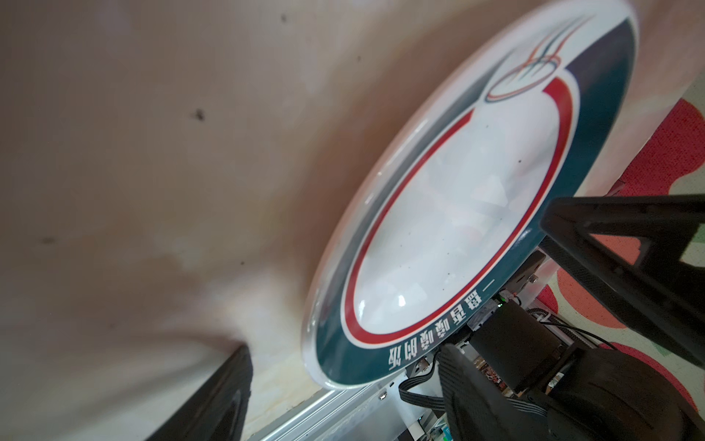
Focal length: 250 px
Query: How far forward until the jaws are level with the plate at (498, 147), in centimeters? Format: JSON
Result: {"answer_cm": 3.9}
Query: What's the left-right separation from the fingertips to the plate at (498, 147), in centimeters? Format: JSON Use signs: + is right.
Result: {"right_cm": 6.2}
